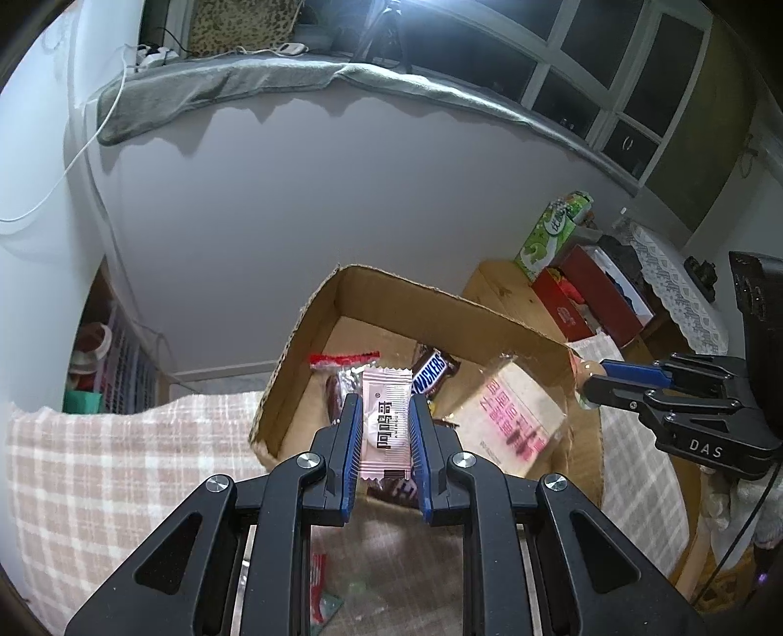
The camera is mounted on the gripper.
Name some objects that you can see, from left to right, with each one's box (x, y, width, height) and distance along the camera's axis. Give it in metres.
1. cardboard box: [250, 265, 352, 240]; 0.275 m
2. red clear snack packet: [309, 351, 71, 21]; 0.229 m
3. white pink snack package: [359, 368, 53, 112]; 0.110 m
4. white pink snack package: [446, 360, 120, 117]; 0.212 m
5. green milk carton: [514, 191, 79, 91]; 0.746 m
6. red box: [531, 269, 63, 72]; 0.727 m
7. red box: [559, 246, 84, 101]; 0.674 m

